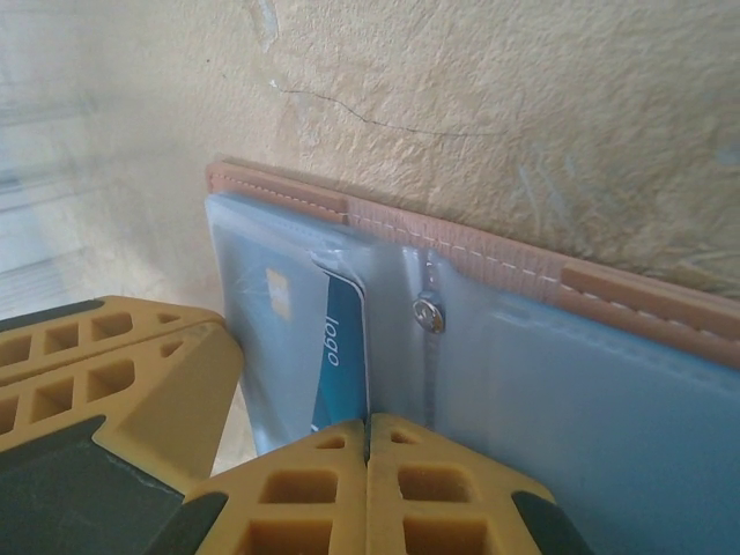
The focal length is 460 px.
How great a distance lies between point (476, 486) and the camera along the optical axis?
0.066 meters

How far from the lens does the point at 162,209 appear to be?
176mm

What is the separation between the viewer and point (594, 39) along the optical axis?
0.049 metres

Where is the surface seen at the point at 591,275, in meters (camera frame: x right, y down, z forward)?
(0.029, 0.000, 0.058)

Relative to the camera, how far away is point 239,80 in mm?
103

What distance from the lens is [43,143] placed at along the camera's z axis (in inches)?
12.33

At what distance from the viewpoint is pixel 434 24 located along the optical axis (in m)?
0.062

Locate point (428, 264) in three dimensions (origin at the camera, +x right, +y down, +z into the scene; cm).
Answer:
(1.0, -0.2, 7.6)

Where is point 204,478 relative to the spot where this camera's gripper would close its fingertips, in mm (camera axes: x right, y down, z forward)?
(-41, 16, 18)

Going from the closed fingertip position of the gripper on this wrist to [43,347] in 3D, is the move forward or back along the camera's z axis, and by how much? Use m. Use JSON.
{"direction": "forward", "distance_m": 0.022}

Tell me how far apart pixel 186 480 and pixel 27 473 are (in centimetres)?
3.1

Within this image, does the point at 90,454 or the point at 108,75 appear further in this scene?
the point at 108,75

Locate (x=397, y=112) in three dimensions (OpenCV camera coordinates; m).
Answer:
(0.005, -0.026, 0.073)

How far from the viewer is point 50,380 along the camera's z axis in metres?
0.104

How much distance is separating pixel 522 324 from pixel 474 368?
0.013 metres

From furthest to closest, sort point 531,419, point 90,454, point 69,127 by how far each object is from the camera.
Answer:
point 69,127
point 90,454
point 531,419

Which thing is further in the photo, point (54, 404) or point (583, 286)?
point (54, 404)

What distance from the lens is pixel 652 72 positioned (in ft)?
0.151

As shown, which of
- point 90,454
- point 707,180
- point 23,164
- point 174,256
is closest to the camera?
point 707,180

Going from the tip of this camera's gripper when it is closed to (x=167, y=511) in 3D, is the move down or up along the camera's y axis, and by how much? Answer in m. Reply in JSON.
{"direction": "down", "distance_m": 0.020}

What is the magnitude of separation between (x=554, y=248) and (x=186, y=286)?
16.1 cm

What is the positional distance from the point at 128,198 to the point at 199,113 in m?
0.102

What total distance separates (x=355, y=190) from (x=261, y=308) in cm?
4.2

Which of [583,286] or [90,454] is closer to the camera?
[583,286]

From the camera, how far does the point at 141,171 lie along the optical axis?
17.8 cm

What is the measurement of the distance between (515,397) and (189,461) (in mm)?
80

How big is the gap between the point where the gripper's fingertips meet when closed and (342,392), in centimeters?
1.1
